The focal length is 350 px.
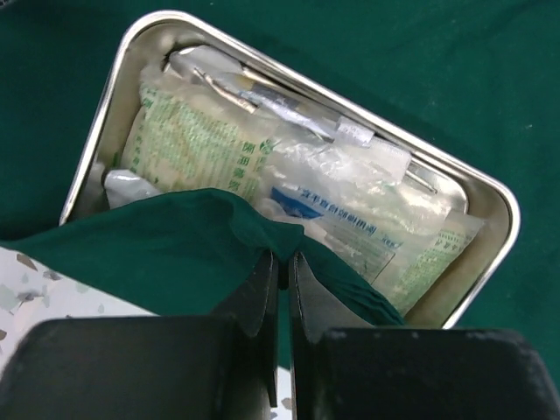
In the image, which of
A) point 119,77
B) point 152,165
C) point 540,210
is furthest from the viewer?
point 540,210

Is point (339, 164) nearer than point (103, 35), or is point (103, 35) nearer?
point (339, 164)

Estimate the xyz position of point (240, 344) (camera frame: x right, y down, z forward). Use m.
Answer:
(-0.006, 0.016, 0.042)

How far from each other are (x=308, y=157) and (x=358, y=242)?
57 millimetres

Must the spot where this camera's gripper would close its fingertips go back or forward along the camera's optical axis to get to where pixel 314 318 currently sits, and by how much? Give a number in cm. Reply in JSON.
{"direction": "back", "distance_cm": 7.3}

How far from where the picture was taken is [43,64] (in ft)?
0.712

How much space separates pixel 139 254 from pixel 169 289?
3.0cm

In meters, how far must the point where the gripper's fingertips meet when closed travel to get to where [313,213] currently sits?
0.057

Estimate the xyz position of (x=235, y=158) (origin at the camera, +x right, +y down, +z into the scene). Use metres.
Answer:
(-0.029, -0.032, 0.194)

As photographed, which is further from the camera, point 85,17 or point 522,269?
point 522,269

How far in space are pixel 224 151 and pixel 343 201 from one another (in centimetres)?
7.2

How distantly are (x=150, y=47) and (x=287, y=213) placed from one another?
11.8 cm

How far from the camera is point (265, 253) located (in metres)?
0.137

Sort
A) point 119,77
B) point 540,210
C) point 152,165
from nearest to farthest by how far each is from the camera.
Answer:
point 119,77, point 152,165, point 540,210

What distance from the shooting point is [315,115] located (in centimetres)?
18.9

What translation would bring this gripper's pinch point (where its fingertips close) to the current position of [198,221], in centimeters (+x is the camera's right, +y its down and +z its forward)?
(-4.6, -1.5, 3.4)

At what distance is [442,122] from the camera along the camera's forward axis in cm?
21.8

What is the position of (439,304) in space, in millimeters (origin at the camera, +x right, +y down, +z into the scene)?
(101, 58, 225)

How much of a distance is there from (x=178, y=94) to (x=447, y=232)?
174 mm

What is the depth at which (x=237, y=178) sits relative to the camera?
20.0 cm

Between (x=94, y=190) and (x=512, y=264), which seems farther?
(x=512, y=264)

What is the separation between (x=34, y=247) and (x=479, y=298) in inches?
11.82

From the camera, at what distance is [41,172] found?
9.34 inches

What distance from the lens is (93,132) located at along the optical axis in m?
0.185

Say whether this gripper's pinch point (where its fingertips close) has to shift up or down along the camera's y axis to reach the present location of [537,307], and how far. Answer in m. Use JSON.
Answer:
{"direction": "down", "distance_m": 0.050}

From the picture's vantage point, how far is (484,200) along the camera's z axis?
21.1 centimetres

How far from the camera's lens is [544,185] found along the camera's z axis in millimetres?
225
